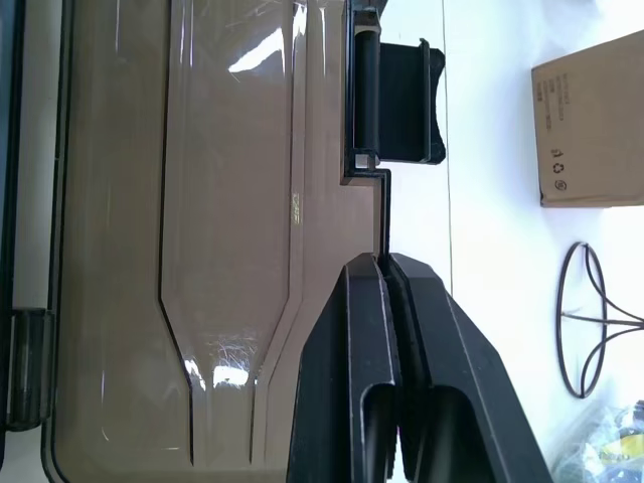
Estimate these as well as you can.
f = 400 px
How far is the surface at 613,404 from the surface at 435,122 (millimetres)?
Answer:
I'd say 434 mm.
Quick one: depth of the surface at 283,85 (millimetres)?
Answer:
Somewhere near 157 mm.
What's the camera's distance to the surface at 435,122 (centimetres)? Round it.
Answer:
Around 11 cm.
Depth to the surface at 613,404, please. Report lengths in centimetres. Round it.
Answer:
Roughly 39 cm from the viewpoint.
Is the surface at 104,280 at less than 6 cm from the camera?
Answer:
Nope
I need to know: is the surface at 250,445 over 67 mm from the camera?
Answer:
Yep
